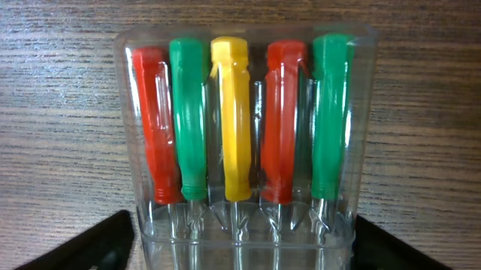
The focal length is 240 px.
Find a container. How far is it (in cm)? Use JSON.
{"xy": [246, 94], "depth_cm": 7.4}
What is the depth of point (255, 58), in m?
0.082
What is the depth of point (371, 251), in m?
0.074
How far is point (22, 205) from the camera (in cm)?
10.4
